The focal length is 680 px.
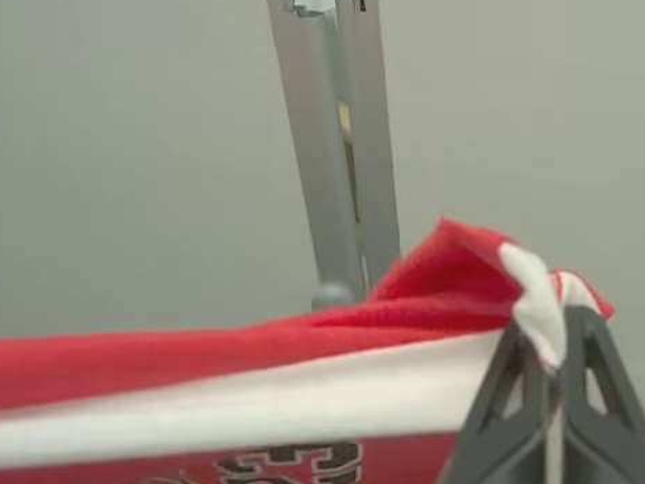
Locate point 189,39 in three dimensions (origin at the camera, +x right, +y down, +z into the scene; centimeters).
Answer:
(-9.1, -14.8, 55.4)

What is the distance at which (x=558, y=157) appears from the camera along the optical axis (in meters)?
0.53

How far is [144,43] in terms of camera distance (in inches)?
22.17

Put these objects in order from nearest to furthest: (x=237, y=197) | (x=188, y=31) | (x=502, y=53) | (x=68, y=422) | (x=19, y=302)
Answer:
(x=68, y=422) < (x=502, y=53) < (x=188, y=31) < (x=237, y=197) < (x=19, y=302)

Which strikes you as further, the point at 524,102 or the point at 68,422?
the point at 524,102

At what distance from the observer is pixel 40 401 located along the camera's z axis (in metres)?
0.12

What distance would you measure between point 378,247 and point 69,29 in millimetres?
276

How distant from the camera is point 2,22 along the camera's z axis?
1.903 feet

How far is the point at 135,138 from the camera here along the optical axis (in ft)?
1.97

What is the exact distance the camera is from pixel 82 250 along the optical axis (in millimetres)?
656

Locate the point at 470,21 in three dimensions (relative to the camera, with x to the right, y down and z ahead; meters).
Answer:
(0.108, -0.164, 0.502)

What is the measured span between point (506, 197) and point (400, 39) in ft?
0.49

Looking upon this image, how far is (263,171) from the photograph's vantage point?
0.59 metres

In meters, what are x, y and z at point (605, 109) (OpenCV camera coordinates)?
(0.217, -0.106, 0.501)

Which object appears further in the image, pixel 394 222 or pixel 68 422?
pixel 394 222

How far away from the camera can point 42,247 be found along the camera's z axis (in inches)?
26.10

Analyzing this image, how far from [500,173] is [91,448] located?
476mm

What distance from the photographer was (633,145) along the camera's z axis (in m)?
0.51

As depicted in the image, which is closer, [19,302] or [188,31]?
[188,31]

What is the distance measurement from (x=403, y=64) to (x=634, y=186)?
210mm

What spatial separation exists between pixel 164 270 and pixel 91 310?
8.3 centimetres

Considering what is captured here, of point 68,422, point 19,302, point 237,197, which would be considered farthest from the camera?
point 19,302
